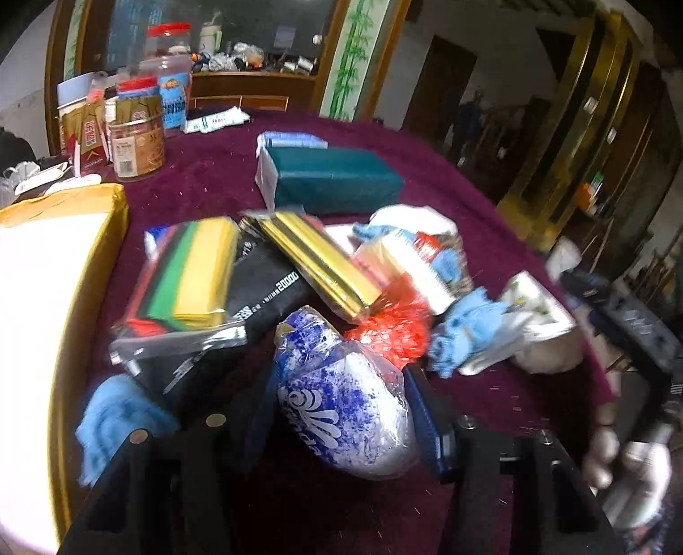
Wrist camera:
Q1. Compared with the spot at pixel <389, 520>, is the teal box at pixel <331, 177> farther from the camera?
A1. yes

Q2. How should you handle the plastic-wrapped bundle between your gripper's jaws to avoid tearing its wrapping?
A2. Grip it gently but securely

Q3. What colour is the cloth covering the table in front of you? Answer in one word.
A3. Maroon

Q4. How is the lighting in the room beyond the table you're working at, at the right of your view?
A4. Dim and shadowy

